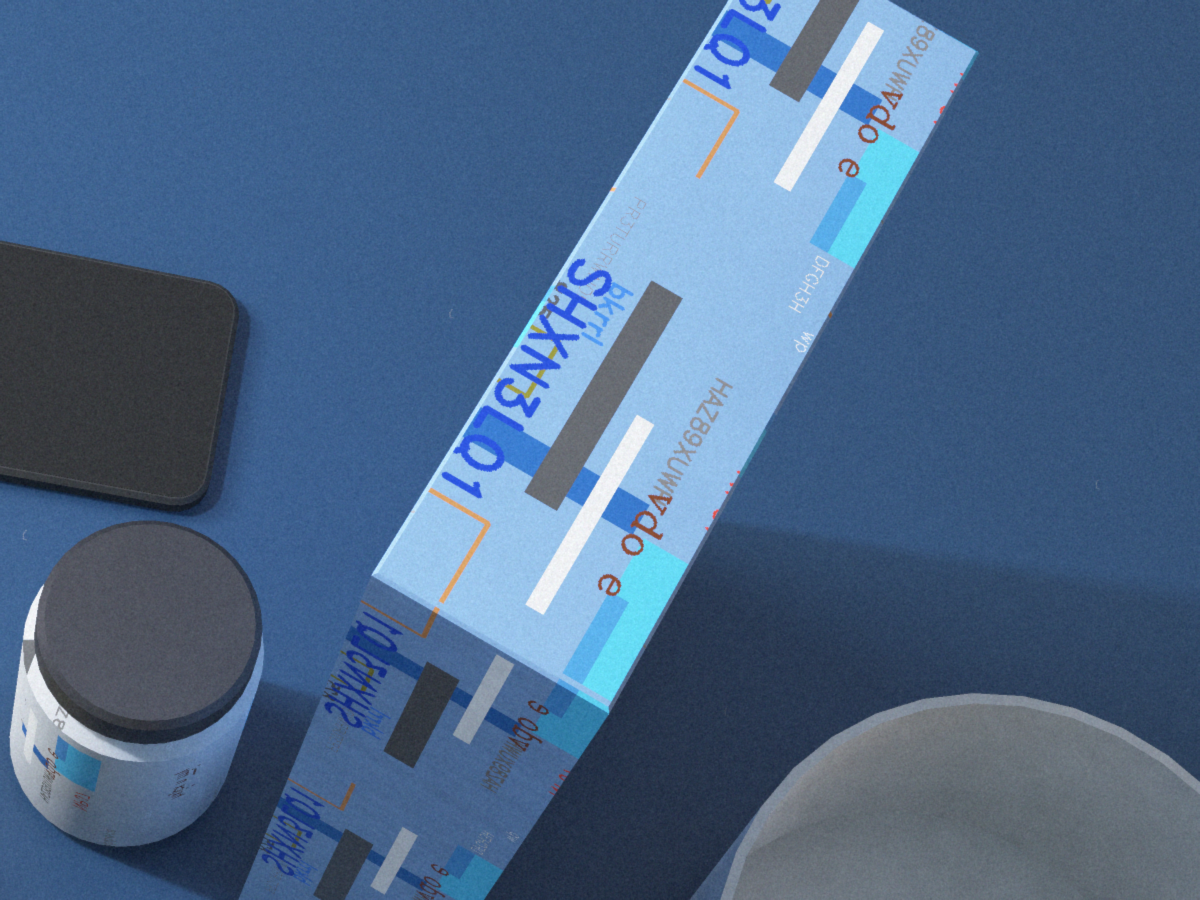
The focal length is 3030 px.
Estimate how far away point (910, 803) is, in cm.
91.0
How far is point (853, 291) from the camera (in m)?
0.994
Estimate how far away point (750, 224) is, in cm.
63.1
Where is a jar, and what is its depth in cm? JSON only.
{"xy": [135, 682], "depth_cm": 77.8}
